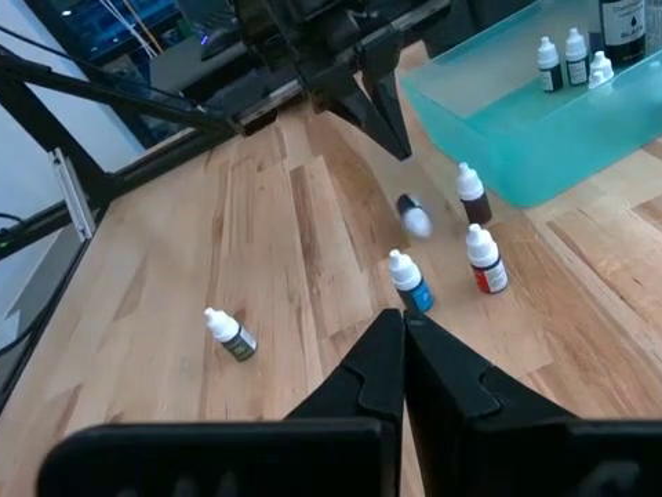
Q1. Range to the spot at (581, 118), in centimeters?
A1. 27.4 cm

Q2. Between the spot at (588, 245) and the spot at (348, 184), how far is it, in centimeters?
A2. 24.5 cm

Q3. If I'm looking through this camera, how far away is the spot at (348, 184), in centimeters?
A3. 45.5 cm

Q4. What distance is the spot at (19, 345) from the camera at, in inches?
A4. 20.1 in

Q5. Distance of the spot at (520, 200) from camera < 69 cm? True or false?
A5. true

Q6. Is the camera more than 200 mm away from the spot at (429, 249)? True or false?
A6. true

